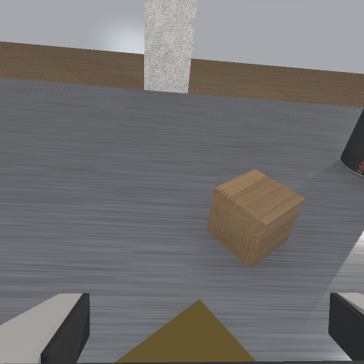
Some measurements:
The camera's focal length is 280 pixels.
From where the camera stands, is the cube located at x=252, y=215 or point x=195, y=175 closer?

The cube located at x=252, y=215.

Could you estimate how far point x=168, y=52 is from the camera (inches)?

76.2 inches.

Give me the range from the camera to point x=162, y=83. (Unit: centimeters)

205.9 centimeters.

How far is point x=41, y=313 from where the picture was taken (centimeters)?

7.4 centimeters.

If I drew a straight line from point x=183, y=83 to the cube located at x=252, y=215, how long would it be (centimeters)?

204.2 centimeters.

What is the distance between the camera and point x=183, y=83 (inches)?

81.2 inches.

